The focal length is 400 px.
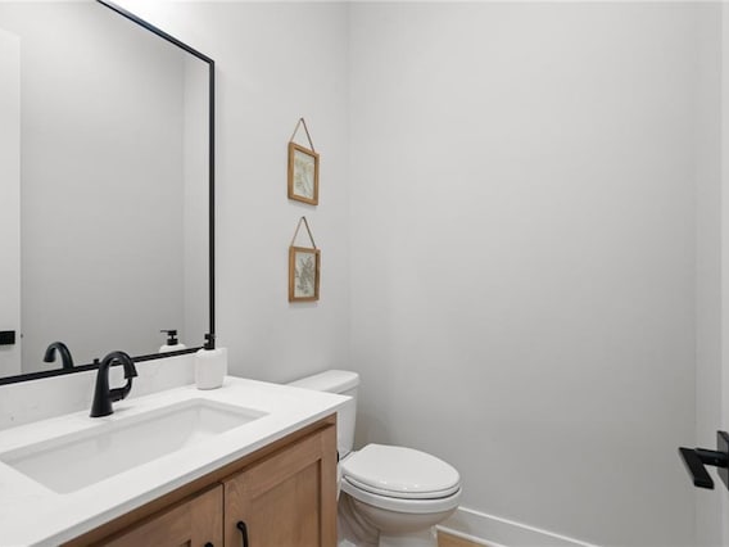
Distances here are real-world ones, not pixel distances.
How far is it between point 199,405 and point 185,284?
1.33 feet

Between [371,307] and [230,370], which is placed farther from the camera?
[371,307]

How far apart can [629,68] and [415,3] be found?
1071mm

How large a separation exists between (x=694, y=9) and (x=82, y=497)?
7.38 ft

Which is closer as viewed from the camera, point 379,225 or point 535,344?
point 535,344

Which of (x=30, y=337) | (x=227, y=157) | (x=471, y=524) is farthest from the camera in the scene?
(x=471, y=524)

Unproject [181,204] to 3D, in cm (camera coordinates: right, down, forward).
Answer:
(-60, -23, 136)

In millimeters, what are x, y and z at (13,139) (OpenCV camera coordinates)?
(-815, -312, 965)

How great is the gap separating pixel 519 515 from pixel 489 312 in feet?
2.96

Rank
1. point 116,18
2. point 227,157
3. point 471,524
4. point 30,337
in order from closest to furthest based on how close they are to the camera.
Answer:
1. point 30,337
2. point 116,18
3. point 227,157
4. point 471,524

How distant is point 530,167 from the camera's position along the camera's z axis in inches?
69.2

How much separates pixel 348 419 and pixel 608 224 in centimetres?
136

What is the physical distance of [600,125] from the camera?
1.62 meters

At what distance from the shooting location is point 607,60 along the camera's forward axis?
1.61 m

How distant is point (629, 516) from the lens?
1566mm

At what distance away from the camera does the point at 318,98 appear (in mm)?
1991

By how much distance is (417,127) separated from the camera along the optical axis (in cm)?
204

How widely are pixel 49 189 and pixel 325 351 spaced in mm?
1305

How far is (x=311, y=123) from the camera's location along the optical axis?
1.93m

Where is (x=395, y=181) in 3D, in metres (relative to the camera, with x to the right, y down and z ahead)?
(0.17, -0.48, 2.10)

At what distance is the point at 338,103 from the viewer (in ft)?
7.02

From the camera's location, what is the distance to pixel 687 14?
1.46 meters

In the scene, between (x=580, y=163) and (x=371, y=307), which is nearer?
(x=580, y=163)
